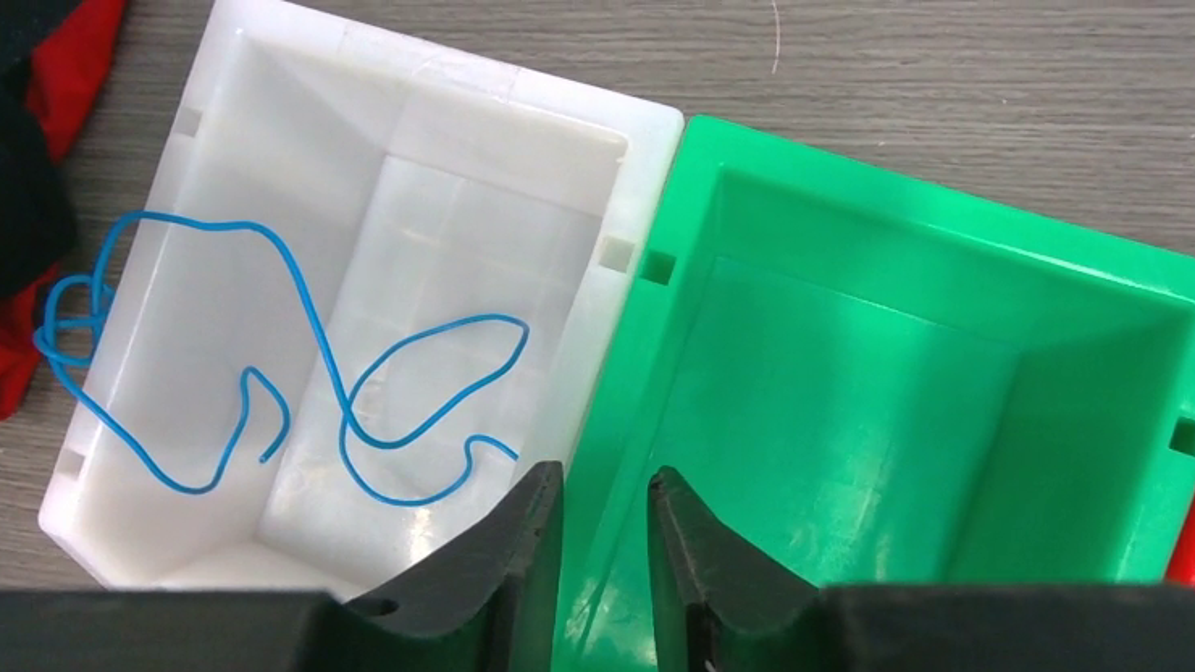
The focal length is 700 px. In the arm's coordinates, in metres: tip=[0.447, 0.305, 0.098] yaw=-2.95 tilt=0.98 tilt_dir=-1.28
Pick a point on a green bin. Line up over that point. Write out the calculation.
Green bin: pixel (909, 372)
Spot straight below the gripper: (602, 480)
Offset right in the image ~ 0.082 m
Offset up in the image ~ 0.031 m
Image right, in the arm's axes = (cos(yaw), sin(yaw)) = (cos(-2.95), sin(-2.95)) = (-0.982, -0.190)
Image up, in the arm's axes = (-sin(yaw), cos(yaw)) = (0.190, -0.982)
Move = offset right * image right + offset up * image up = 0.082 * (-0.982, -0.190) + 0.031 * (0.190, -0.982) = (-0.075, -0.046) m
Goal = tip + move = (0.447, 0.305) + (-0.075, -0.046) = (0.372, 0.259) m
Length of the move = sqrt((-0.075)**2 + (-0.046)**2) = 0.088 m
Lined up to begin with (within 0.02 m)? 0.088 >= 0.02, so no
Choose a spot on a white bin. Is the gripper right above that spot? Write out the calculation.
White bin: pixel (425, 178)
Spot straight below the gripper: (602, 480)
Offset right in the image ~ -0.073 m
Offset up in the image ~ 0.101 m
Image right, in the arm's axes = (cos(yaw), sin(yaw)) = (cos(-2.95), sin(-2.95)) = (-0.982, -0.190)
Image up, in the arm's axes = (-sin(yaw), cos(yaw)) = (0.190, -0.982)
Move = offset right * image right + offset up * image up = -0.073 * (-0.982, -0.190) + 0.101 * (0.190, -0.982) = (0.091, -0.085) m
Goal = tip + move = (0.447, 0.305) + (0.091, -0.085) = (0.538, 0.220) m
Length of the move = sqrt(0.091**2 + (-0.085)**2) = 0.125 m
Lined up (within 0.02 m)? 0.125 >= 0.02, so no
